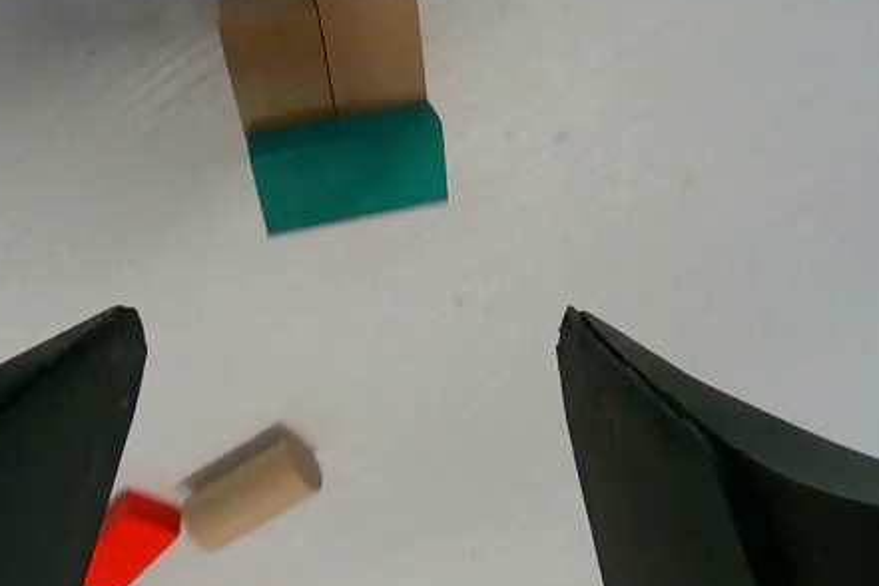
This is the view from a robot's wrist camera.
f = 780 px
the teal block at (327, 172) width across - 3 cm
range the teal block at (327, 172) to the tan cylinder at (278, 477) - 14 cm
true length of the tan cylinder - 6 cm
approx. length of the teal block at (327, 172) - 5 cm
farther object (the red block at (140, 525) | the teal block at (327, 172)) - The red block
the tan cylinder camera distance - 29 cm
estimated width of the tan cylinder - 2 cm
